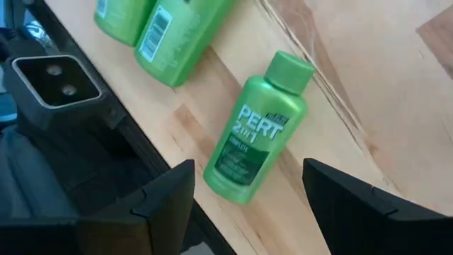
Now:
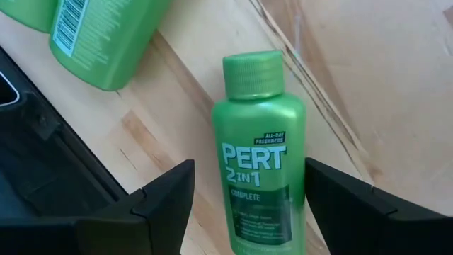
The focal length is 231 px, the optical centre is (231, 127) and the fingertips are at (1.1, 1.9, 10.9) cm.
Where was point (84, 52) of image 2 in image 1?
[161, 59]
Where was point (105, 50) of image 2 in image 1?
[175, 58]
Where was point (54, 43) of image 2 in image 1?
[139, 53]
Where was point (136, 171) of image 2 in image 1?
[181, 152]
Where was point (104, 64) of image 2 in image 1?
[173, 68]
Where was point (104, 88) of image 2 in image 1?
[170, 85]
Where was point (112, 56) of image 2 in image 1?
[179, 62]
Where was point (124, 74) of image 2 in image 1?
[184, 75]
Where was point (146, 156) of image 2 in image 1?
[191, 139]
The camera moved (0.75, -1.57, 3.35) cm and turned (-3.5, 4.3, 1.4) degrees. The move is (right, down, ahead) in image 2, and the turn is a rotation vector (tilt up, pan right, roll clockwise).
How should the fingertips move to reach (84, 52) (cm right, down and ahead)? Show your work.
Same point in image 1: (161, 59)
Lens distortion: small
With the camera's turn undone = (161, 59) rotated by (3.5, -4.3, -1.4) degrees = (138, 43)
Parallax in x = 138 - 84 = 54 px
Pixels from centre = 138 - 231 = -93 px
Depth = (focal length * move right - pixels from centre * move ahead) / parallax = (231 * 0.75 - (-93) * 3.35) / 54 = (173.25 - (-311.55)) / 54 = 484.8 / 54 = 9.0 cm
Right of the camera = (x - centre x) * depth / focal length = (84 - 231) * 9.0 / 231 = -5.7 cm
Down from the camera = (y - centre y) * depth / focal length = (52 - 127) * 9.0 / 231 = -2.9 cm
From the fingertips = (right, down, depth) - fingertips = (-5.7, -2.9, 9.0) - (1.1, 1.9, 10.9) = (-6.8, -4.8, -1.9) cm
Would closing now pinch that exact spot? no
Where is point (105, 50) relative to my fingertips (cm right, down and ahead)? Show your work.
Same point in image 1: (175, 58)
Lens distortion: small
With the camera's turn undone = (175, 58) rotated by (3.5, -4.3, -1.4) degrees = (153, 42)
Parallax in x = 153 - 105 = 48 px
Pixels from centre = 153 - 231 = -78 px
Depth = (focal length * move right - pixels from centre * move ahead) / parallax = (231 * 0.75 - (-78) * 3.35) / 48 = (173.25 - (-261.3)) / 48 = 434.55 / 48 = 9.1 cm
Right of the camera = (x - centre x) * depth / focal length = (105 - 231) * 9.1 / 231 = -5.0 cm
Down from the camera = (y - centre y) * depth / focal length = (50 - 127) * 9.1 / 231 = -3.0 cm
From the fingertips = (right, down, depth) - fingertips = (-5.0, -3.0, 9.1) - (1.1, 1.9, 10.9) = (-6.1, -4.9, -1.8) cm
Would closing now pinch that exact spot? no
